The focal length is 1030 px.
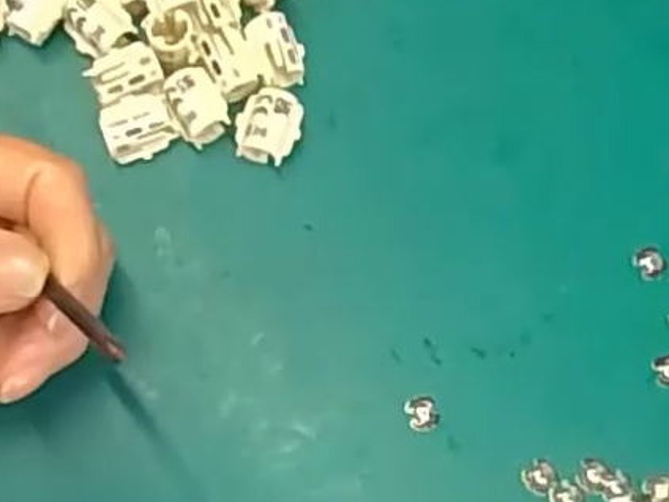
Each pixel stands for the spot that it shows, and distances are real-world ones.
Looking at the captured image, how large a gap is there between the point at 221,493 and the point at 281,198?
9.5 cm

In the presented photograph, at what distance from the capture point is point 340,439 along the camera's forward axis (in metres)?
0.319

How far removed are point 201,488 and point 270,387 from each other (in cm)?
3.8

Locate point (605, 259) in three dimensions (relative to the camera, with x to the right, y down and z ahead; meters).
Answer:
(0.087, 0.003, 0.344)

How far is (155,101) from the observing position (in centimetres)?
32.0

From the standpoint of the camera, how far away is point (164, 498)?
12.22 inches

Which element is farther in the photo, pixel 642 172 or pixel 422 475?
pixel 642 172

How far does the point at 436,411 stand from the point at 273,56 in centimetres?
12.4

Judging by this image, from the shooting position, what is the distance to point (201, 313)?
0.319 meters

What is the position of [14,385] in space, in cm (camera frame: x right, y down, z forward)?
(-8.1, 3.4, 25.4)

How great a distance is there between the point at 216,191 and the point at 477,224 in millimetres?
85

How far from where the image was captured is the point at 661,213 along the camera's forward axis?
0.350 metres

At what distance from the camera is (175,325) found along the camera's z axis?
317 millimetres

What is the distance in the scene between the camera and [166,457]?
0.312 m

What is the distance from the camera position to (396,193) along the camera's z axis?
33.8 centimetres

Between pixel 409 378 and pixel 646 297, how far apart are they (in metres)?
0.082

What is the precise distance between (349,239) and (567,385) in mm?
83

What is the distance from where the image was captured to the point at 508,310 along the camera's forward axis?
33.5 cm

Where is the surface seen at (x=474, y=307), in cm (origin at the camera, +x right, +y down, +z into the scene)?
(4.4, 1.8, 33.3)
